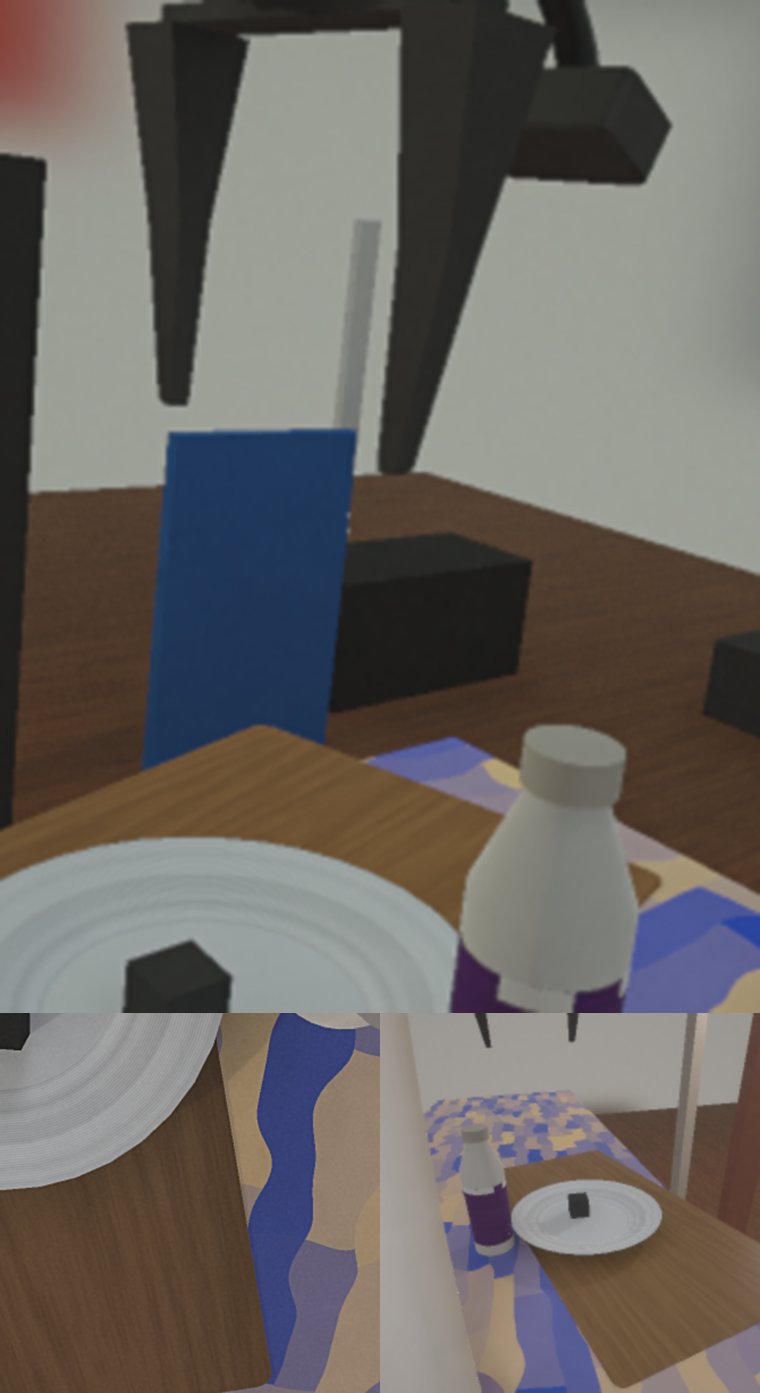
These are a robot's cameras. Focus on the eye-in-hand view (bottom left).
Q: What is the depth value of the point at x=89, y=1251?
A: 38.2 cm
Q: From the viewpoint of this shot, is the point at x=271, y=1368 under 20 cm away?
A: no
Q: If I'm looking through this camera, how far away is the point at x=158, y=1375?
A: 42.6 cm
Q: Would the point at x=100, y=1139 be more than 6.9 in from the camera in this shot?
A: yes
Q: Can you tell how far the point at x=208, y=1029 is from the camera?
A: 30.9 cm
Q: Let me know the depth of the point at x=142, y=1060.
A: 32.1 cm
